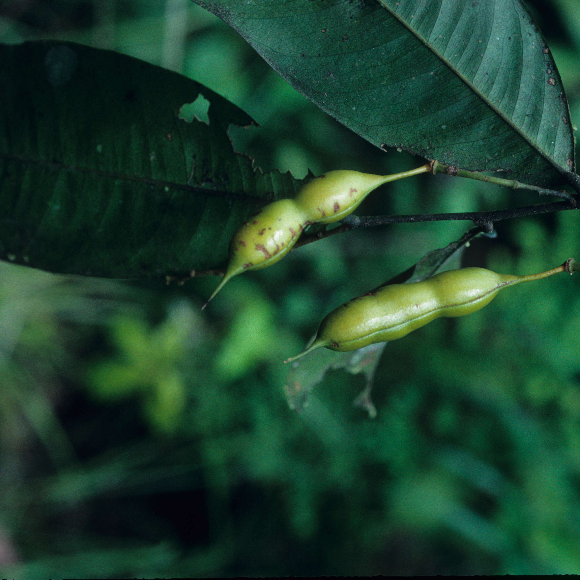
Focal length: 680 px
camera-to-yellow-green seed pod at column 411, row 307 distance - 0.121 m
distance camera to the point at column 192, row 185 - 0.128 m
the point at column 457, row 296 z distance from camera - 0.122 m
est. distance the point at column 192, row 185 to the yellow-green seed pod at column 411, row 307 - 0.047 m
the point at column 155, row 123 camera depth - 0.127 m
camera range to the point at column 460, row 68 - 0.119 m
